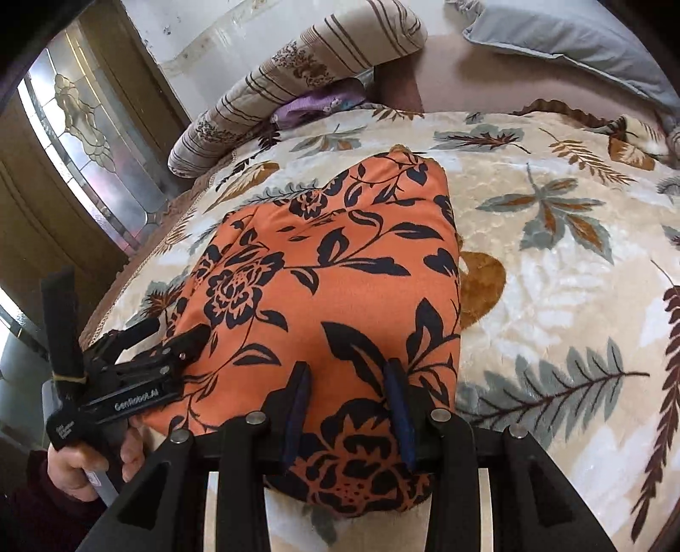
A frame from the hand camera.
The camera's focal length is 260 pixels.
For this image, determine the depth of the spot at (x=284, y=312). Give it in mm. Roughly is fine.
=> ~141 millimeters
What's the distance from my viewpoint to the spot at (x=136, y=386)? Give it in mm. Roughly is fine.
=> ~113 millimeters
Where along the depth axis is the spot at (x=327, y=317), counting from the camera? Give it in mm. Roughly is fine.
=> ~133 millimeters
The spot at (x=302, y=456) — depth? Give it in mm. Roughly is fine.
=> ~98 millimeters
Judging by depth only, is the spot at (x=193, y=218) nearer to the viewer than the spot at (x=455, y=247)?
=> No
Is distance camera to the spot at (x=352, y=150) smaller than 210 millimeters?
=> No
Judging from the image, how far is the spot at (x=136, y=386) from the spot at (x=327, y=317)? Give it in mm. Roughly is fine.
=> ~126 millimeters
